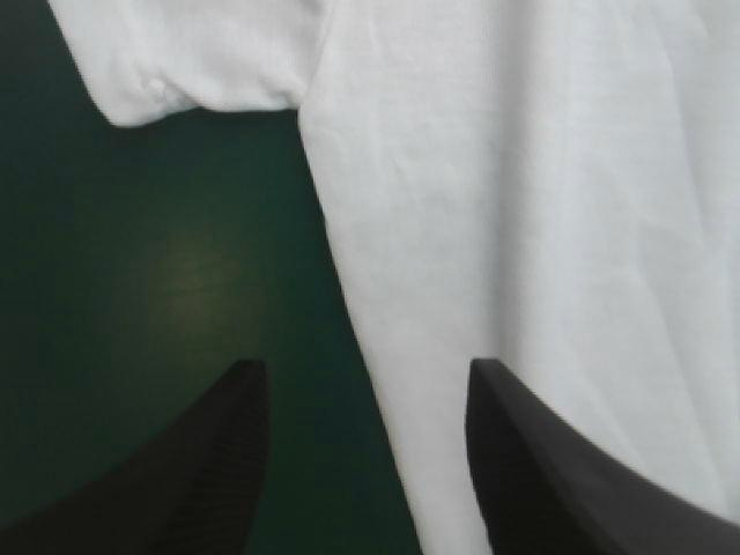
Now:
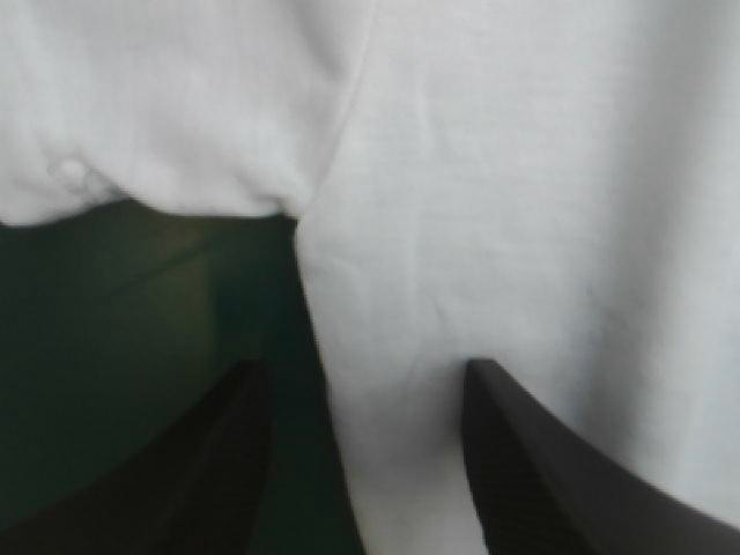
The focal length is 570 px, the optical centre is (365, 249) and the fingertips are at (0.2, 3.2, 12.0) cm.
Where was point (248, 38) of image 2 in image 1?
out of view
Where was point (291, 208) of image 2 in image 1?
[295, 99]
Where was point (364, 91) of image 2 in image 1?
[336, 19]
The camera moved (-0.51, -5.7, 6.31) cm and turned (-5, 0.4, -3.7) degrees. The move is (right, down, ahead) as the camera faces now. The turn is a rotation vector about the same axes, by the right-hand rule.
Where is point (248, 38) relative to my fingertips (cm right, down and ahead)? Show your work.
Same point in image 1: out of view, so can't triangulate
Depth ≈ 11.0 cm
Right of the camera = (x - centre x) · depth / focal length = (248 - 365) · 11.0 / 570 = -2.3 cm
Down from the camera = (y - centre y) · depth / focal length = (38 - 249) · 11.0 / 570 = -4.1 cm
From the fingertips = (right, down, depth) - fingertips = (-2.3, -4.1, 11.0) - (0.2, 3.2, 12.0) = (-2.5, -7.3, -1.0) cm
Would closing now pinch that exact spot? no
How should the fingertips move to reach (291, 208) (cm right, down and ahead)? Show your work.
Same point in image 1: (295, 99)
Lens distortion: small
Without the rotation = (295, 99) rotated by (5, -0.4, 3.7) degrees = (301, 40)
Shift in y = 40 - 208 = -168 px
Pixels from centre = 40 - 249 = -209 px
Depth = (focal length · move down - pixels from centre · move ahead) / shift = (570 · (-5.7) - (-209) · 6.31) / (-168) = (-3249 - (-1318.79)) / (-168) = -1930.21 / (-168) = 11.5 cm
Right of the camera = (x - centre x) · depth / focal length = (291 - 365) · 11.5 / 570 = -1.5 cm
Down from the camera = (y - centre y) · depth / focal length = (208 - 249) · 11.5 / 570 = -0.8 cm
From the fingertips = (right, down, depth) - fingertips = (-1.5, -0.8, 11.5) - (0.2, 3.2, 12.0) = (-1.7, -4.0, -0.5) cm
Would closing now pinch that exact spot? no
